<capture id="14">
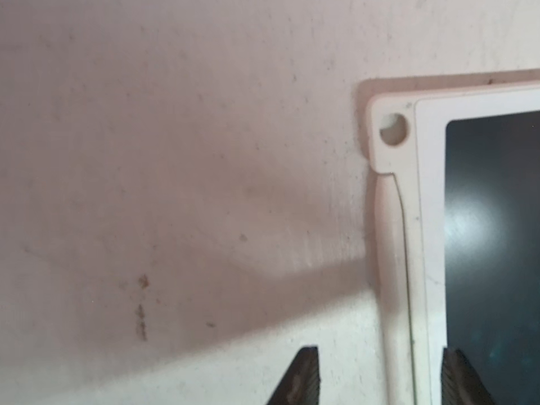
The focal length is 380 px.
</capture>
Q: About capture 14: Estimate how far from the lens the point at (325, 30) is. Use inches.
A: 3.5 in
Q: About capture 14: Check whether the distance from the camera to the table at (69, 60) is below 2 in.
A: Nope
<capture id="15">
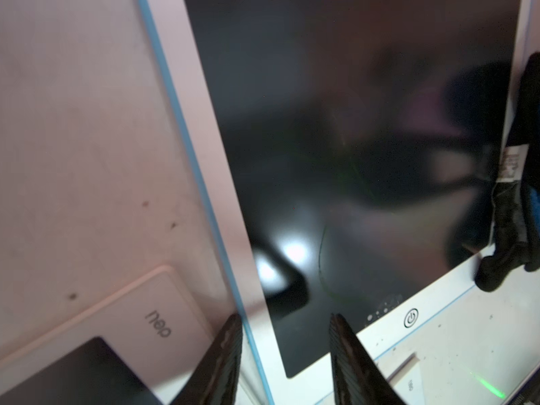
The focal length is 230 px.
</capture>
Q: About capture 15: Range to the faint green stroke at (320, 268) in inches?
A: 4.1 in
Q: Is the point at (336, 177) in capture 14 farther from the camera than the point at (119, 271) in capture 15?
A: Yep
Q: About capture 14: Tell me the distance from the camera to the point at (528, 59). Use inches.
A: 3.5 in
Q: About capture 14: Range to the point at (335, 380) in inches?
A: 4.9 in
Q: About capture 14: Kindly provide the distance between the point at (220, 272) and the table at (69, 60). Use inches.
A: 2.3 in
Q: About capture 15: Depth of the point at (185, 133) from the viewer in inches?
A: 2.8 in
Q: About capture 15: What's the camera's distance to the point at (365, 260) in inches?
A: 4.5 in
